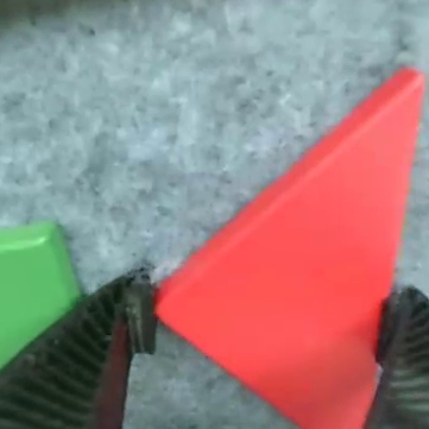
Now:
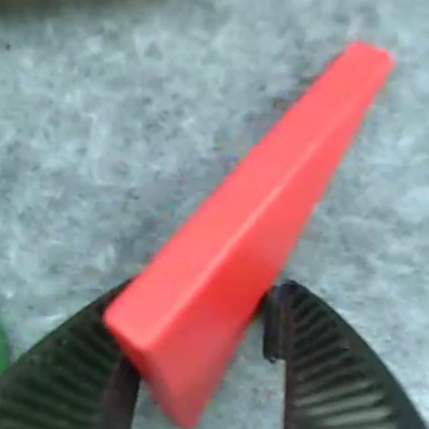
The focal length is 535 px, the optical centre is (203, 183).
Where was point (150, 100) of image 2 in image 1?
[243, 79]
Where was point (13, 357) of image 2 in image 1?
hidden
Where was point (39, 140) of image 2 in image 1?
[127, 130]
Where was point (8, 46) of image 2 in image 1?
[92, 33]
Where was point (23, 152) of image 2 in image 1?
[110, 143]
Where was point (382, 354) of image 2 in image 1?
out of view
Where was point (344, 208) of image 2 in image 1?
out of view
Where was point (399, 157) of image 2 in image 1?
out of view
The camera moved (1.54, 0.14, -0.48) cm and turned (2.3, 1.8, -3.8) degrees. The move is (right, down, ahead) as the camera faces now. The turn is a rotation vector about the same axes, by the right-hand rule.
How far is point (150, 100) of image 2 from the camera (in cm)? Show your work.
Same point in image 1: (243, 79)
Lens distortion: small
With the camera's turn undone = (243, 79) rotated by (-2.3, -1.8, 3.8) degrees = (232, 104)
Parallax in x = 232 - 150 = 82 px
Pixels from centre = 232 - 203 = 29 px
Depth = (focal length × move right - pixels from centre × move ahead) / parallax = (535 × 1.54 - 29 × (-0.48)) / 82 = (823.9 - (-13.92)) / 82 = 837.82 / 82 = 10.2 cm
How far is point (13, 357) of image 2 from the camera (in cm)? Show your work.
Same point in image 1: hidden, so can't triangulate
Depth ≈ 12.6 cm
